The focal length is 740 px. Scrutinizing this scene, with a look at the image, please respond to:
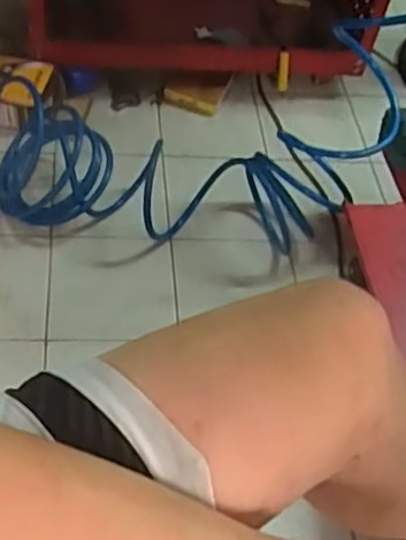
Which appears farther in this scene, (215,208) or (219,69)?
(219,69)

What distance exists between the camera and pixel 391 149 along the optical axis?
110.9cm

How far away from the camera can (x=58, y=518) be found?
33.5 cm

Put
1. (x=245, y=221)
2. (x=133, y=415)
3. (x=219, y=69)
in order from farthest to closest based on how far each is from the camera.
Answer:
(x=219, y=69), (x=245, y=221), (x=133, y=415)

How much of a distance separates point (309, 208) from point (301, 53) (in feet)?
1.154

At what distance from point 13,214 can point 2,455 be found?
0.875 meters

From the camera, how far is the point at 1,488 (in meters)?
0.327

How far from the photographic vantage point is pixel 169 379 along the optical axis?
0.404 m

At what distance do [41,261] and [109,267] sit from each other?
0.357 feet

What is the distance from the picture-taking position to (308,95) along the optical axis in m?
1.477

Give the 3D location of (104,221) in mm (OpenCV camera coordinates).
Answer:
(-167, -84, 1220)

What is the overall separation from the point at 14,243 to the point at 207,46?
1.828ft

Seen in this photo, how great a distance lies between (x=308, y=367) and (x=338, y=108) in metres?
1.104

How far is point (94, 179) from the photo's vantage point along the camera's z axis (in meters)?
1.195

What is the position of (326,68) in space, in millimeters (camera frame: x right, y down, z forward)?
(236, -394, 1426)

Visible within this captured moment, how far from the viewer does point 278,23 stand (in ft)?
4.838

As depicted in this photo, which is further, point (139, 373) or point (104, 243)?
point (104, 243)

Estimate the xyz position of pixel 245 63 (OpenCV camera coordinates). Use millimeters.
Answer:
(81, -401, 1404)

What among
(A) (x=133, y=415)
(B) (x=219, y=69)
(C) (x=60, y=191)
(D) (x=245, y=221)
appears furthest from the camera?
(B) (x=219, y=69)

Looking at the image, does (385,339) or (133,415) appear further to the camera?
(385,339)

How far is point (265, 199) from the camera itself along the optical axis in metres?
1.259

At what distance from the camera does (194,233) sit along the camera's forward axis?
4.042ft

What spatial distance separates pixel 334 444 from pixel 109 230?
85.0cm
